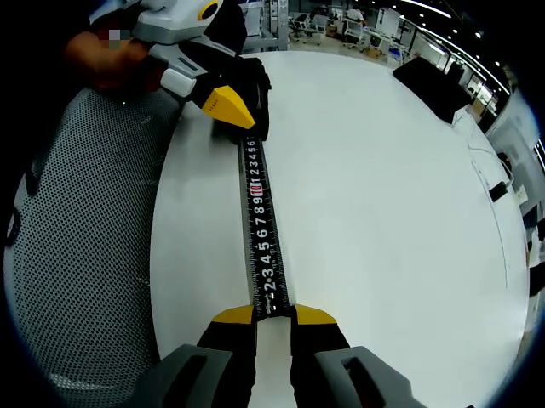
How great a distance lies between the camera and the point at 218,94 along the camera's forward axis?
12.4 centimetres

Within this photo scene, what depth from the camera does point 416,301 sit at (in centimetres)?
11.6

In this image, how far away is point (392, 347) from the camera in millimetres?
100

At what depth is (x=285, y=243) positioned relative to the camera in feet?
0.460

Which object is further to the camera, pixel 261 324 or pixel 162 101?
pixel 162 101

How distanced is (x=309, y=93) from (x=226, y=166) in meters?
0.184

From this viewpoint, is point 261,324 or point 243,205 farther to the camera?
point 243,205

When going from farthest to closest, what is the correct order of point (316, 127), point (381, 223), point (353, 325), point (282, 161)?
point (316, 127) > point (282, 161) > point (381, 223) > point (353, 325)

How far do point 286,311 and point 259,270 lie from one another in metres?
0.033

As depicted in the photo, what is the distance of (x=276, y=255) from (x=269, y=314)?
41 millimetres

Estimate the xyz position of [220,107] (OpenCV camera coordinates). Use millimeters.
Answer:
(-47, -94, 134)

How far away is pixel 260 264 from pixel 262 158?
0.097 meters

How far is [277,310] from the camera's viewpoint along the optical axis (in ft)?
0.341

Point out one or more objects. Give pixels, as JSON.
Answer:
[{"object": "grey mesh chair", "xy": [85, 237]}]

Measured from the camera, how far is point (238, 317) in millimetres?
82

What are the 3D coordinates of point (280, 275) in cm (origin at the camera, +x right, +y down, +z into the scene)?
(0.4, 4.1, 11.4)

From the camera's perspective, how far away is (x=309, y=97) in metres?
0.224

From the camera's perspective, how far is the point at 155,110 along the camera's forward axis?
0.625 ft
